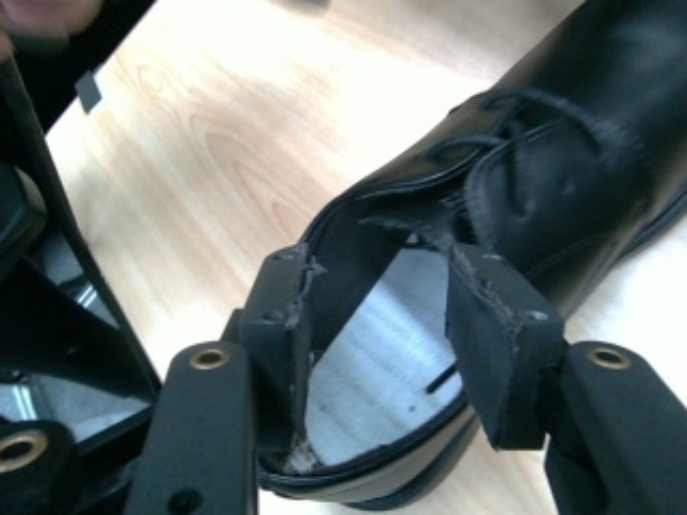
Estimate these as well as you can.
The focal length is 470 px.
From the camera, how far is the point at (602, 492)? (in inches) Approximately 2.2in.
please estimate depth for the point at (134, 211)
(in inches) It's about 13.5in away.
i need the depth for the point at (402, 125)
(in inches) Approximately 10.5in.
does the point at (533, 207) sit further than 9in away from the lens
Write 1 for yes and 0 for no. 0
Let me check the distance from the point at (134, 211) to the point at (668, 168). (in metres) 0.324m
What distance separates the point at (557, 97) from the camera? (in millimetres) Roughly 157mm.
